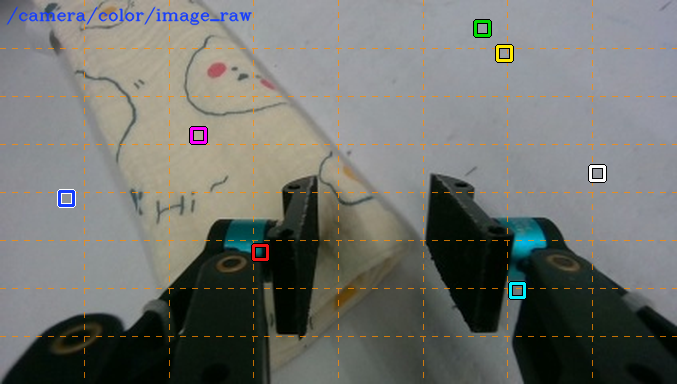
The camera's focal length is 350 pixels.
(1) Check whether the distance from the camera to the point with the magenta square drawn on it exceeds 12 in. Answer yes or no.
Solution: No
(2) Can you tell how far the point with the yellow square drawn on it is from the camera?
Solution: 5.1 in
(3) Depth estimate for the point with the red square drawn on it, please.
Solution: 2.8 in
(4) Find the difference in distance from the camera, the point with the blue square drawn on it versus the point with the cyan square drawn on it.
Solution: 3.3 in
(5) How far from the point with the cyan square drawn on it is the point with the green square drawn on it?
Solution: 4.1 in
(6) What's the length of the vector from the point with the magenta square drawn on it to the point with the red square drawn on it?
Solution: 3.0 in
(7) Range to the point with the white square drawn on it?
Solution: 4.1 in
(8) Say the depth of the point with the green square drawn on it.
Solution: 5.4 in
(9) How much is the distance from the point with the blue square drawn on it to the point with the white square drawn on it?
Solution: 8.8 in
